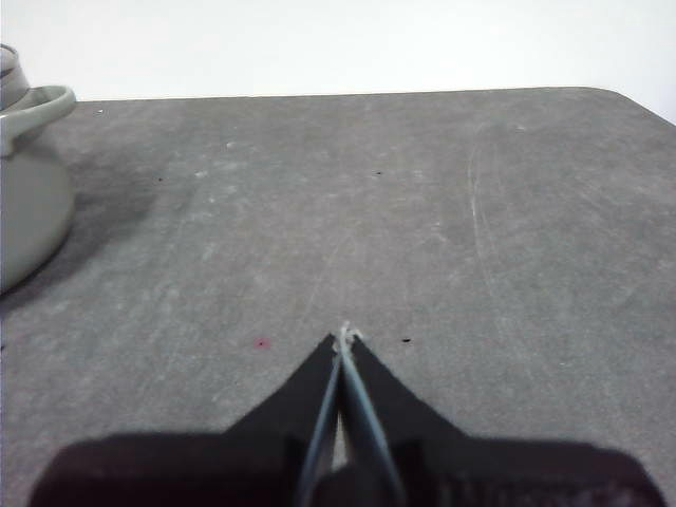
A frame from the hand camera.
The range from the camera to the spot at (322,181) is 475 mm.
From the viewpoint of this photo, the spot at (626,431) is 236 mm away.
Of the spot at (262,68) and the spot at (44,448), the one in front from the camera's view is the spot at (44,448).
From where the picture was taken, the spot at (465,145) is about 542 mm away.
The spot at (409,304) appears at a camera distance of 317 mm.
